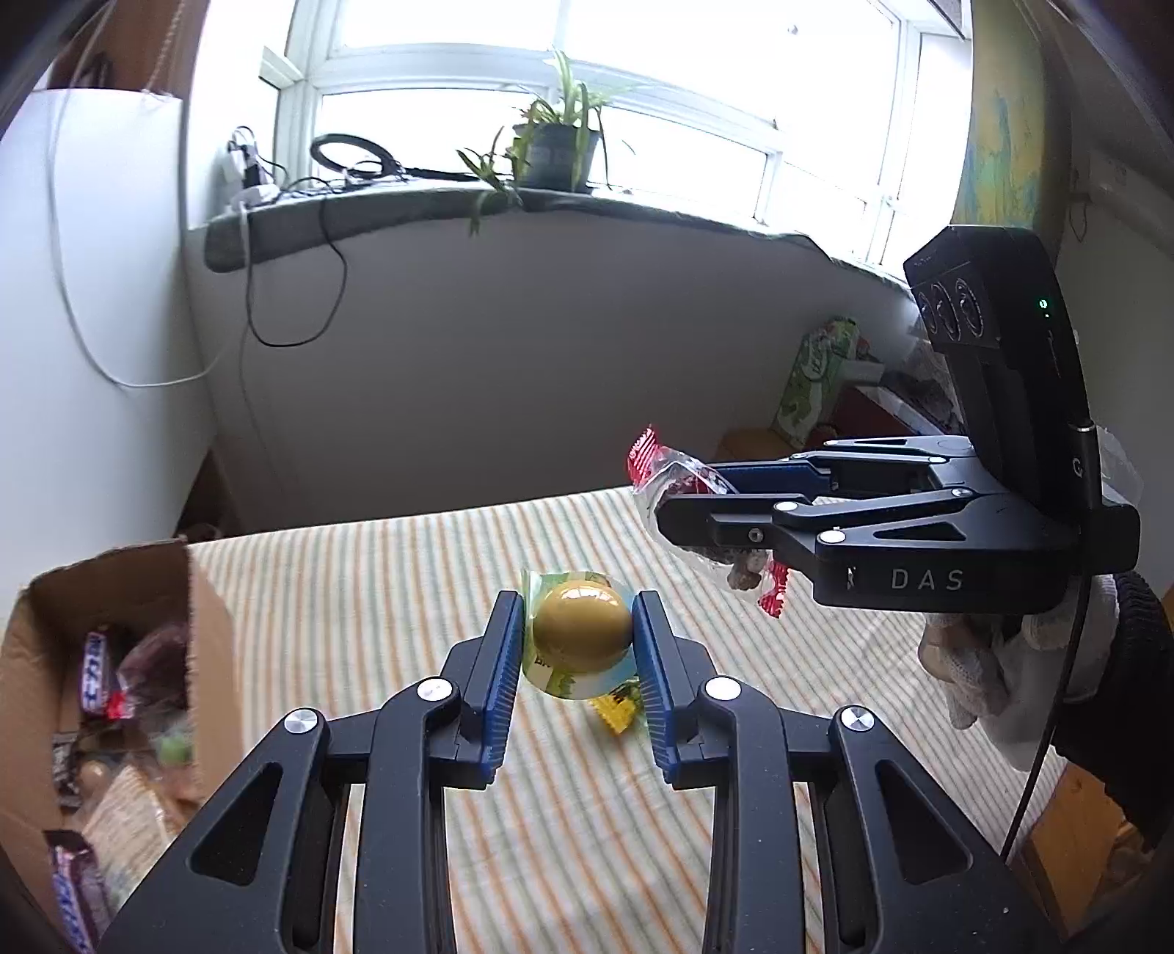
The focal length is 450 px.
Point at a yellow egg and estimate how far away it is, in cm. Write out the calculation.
Position in the image: (580, 621)
Edge pixels: (582, 580), (582, 674)
Apparent size = 674 − 580 = 94 px
True size ≈ 2.5 cm
Distance = focal length × true size ÷ apparent size = 450 × 2.5 ÷ 94 = 12.0 cm
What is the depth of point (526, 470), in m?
0.791
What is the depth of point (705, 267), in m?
0.667
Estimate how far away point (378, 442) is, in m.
0.649
